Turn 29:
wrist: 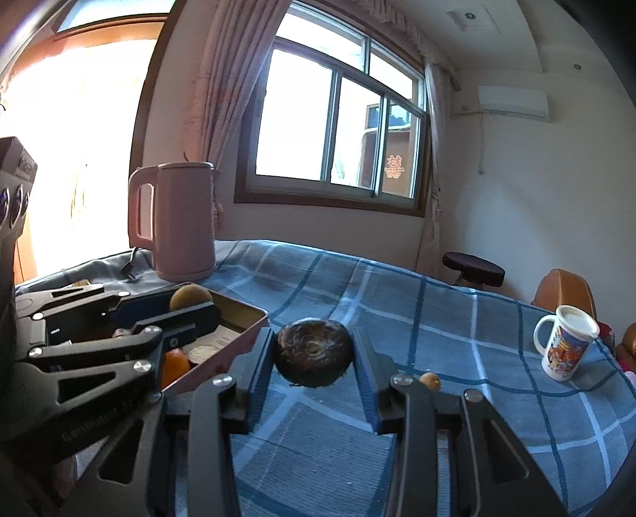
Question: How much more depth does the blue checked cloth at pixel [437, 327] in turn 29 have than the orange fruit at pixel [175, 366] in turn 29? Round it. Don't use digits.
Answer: Seventeen centimetres.

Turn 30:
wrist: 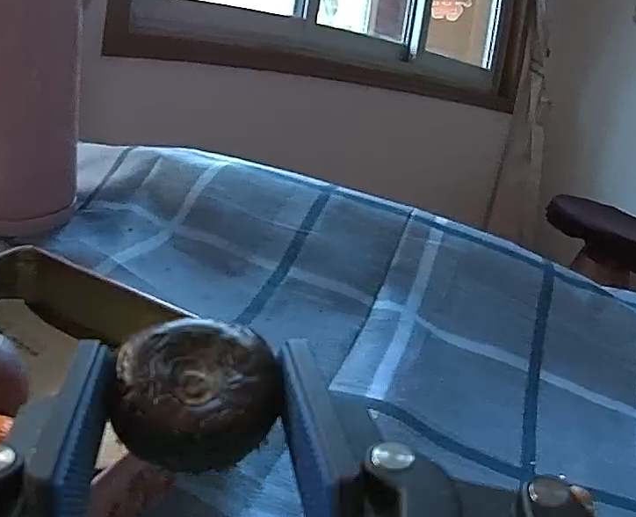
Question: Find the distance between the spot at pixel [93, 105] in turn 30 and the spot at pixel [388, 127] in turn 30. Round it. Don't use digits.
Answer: One hundred three centimetres.

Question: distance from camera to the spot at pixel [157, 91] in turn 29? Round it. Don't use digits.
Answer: Seventy-two centimetres.

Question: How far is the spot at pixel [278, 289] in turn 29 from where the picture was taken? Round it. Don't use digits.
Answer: Forty-three centimetres.

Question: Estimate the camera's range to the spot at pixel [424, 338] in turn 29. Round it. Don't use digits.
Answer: Thirty-two centimetres.

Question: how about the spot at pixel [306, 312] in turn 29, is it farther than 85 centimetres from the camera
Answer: No.

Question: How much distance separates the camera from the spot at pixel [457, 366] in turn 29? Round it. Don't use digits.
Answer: Twenty-six centimetres.

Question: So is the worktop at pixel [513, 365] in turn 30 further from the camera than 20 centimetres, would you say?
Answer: Yes.

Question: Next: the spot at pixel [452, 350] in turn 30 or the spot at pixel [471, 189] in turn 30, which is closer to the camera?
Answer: The spot at pixel [452, 350] in turn 30.

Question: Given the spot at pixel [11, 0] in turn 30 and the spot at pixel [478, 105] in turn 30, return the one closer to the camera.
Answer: The spot at pixel [11, 0] in turn 30.

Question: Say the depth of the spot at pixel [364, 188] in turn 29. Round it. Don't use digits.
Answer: One hundred eighty-two centimetres.

